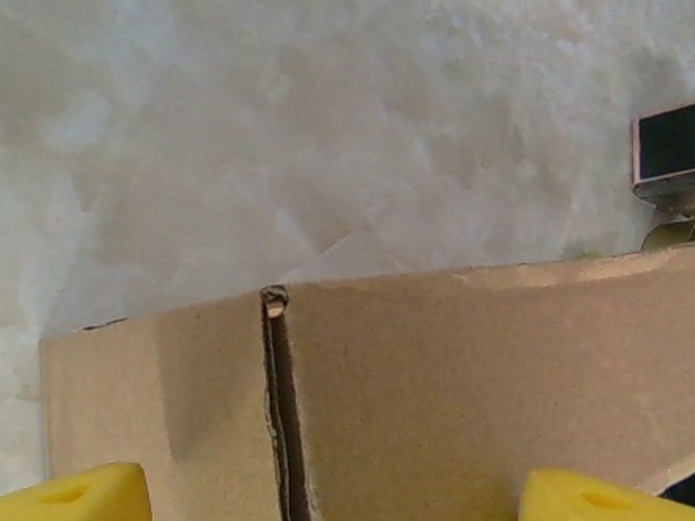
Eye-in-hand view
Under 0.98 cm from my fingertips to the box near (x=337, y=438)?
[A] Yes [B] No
[B] No

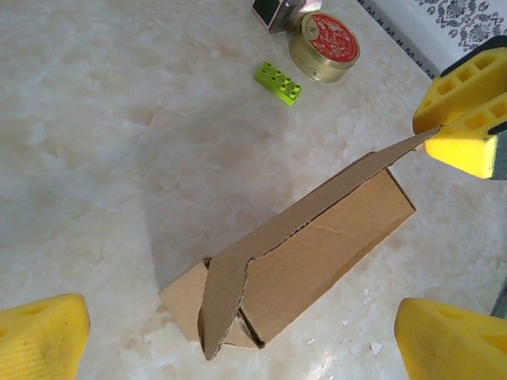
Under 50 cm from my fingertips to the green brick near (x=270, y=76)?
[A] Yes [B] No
[A] Yes

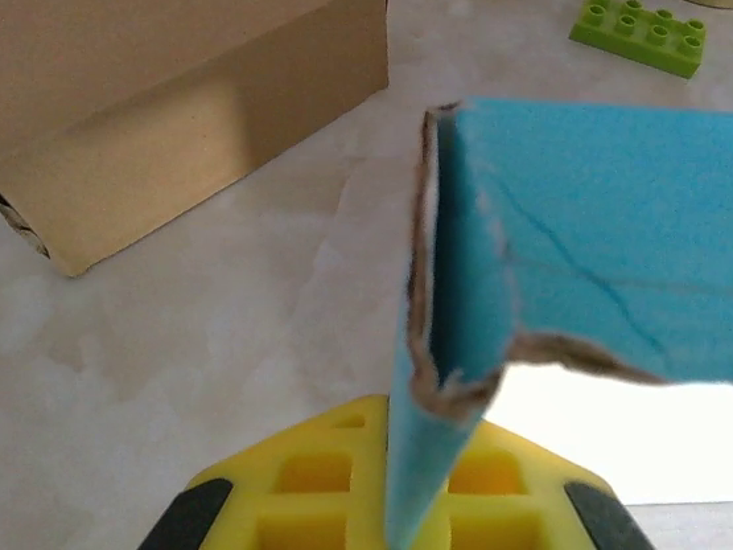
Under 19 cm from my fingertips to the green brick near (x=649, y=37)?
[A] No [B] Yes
[A] No

